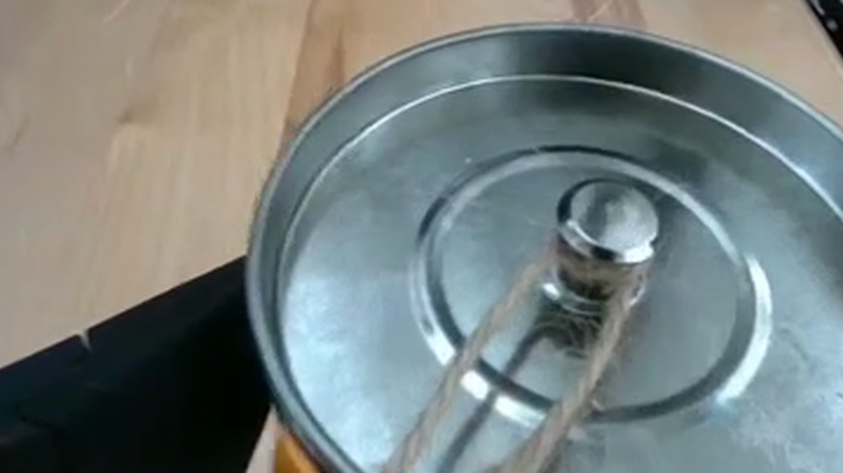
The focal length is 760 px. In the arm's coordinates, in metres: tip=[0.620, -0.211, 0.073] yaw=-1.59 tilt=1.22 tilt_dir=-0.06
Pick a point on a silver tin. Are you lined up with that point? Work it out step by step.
Silver tin: at (600, 293)
Spot straight below the gripper: (559, 280)
Gap right in the image ≈ -0.001 m
Gap up in the image ≈ -0.018 m
Image right, in the arm's axes = (cos(yaw), sin(yaw)) = (cos(-1.59), sin(-1.59)) = (-0.019, -1.000)
Image up, in the arm's axes = (-sin(yaw), cos(yaw)) = (1.000, -0.019)
Move = gap right × image right + gap up × image up = -0.001 × (-0.019, -1.000) + (-0.018) × (1.000, -0.019) = (-0.018, 0.001) m
New position = tip + move = (0.620, -0.211) + (-0.018, 0.001) = (0.602, -0.210) m
Distance to move = √((-0.018)² + 0.001²) = 0.018 m
Lined up (within 0.02 m)? 0.018 < 0.02, so yes
